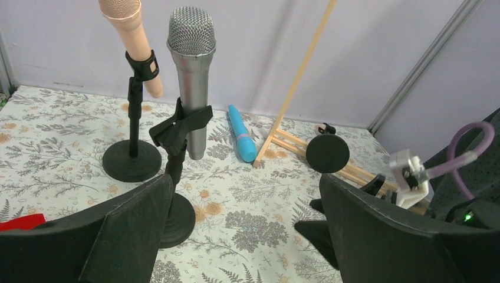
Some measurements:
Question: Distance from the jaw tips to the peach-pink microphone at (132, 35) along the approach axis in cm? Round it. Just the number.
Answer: 26

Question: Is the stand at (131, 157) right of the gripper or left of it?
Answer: left

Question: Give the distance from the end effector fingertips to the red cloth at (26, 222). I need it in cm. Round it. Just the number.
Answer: 38

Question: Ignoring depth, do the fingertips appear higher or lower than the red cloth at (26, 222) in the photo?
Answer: higher

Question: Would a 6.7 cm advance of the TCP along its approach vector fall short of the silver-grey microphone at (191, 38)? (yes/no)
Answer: yes

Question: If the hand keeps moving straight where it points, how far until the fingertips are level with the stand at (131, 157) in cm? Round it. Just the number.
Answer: 22

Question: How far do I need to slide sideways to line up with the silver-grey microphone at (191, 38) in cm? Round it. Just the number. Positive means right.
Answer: -5

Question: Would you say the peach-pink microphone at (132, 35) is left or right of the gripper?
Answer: left

